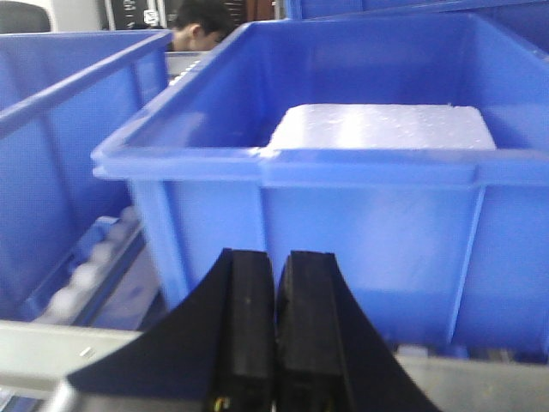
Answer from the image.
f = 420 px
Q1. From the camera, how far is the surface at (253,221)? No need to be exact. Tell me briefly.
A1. The distance from the camera to the surface at (253,221) is 0.29 m.

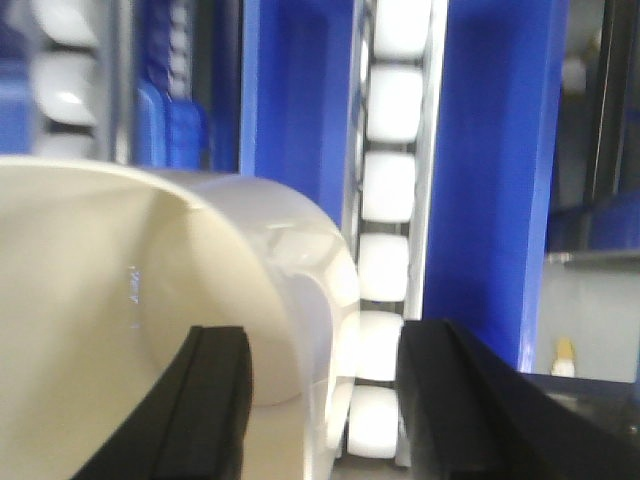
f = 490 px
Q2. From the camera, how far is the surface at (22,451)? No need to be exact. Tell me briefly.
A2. The distance from the camera to the surface at (22,451) is 0.16 m.

